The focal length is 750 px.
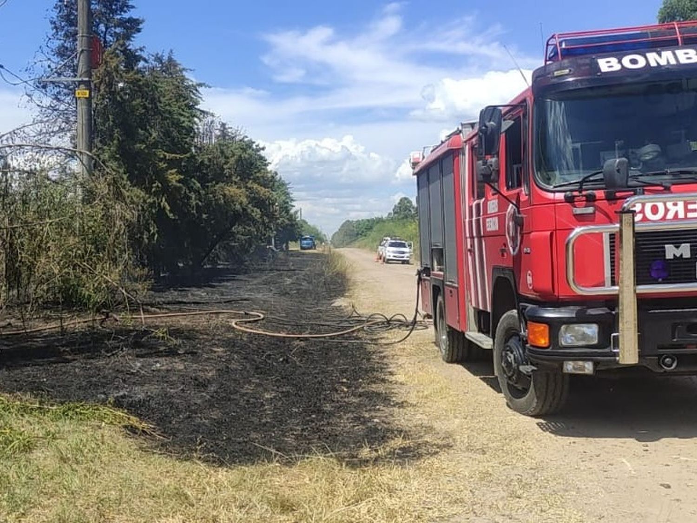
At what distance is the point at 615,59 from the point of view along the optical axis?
21.0ft

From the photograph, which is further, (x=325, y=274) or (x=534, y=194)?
(x=325, y=274)

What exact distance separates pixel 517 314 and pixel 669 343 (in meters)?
1.42

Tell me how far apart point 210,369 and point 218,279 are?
21690 mm

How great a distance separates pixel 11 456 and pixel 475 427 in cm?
390

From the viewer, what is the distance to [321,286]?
28.7 metres

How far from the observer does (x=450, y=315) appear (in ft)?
33.3

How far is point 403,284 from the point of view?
28375mm

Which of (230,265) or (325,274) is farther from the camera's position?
(230,265)

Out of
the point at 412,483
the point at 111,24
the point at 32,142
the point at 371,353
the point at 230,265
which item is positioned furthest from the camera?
the point at 230,265

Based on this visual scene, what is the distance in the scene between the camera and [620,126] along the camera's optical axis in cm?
628

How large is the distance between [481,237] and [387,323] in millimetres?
7563

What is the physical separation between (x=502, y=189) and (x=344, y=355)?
5.25m

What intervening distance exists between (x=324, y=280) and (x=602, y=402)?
2437 cm

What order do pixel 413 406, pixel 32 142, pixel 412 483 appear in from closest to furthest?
pixel 412 483, pixel 413 406, pixel 32 142

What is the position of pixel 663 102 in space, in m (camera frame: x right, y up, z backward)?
(2.67, 1.34, -6.36)

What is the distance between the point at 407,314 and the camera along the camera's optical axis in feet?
58.5

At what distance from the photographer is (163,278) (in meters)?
28.6

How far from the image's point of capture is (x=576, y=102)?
6.34 m

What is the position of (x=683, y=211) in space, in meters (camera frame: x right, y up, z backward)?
(2.63, 0.39, -5.89)

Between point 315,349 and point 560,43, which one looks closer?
point 560,43

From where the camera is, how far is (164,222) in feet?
87.4

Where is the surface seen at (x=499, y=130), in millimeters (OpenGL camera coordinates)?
(1341, 1162, -6656)
